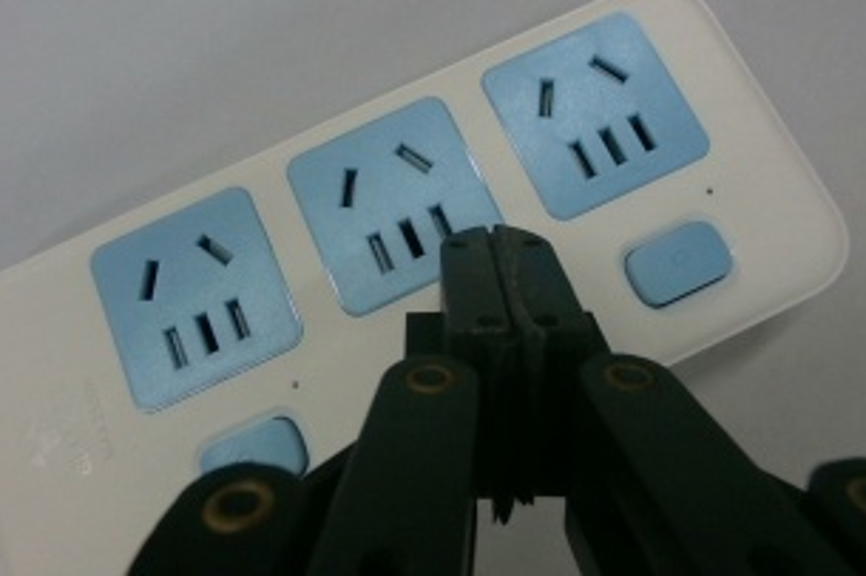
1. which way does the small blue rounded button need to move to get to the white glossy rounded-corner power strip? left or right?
left
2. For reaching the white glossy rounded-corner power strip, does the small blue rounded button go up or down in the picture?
down
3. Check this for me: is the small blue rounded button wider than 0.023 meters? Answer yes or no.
no
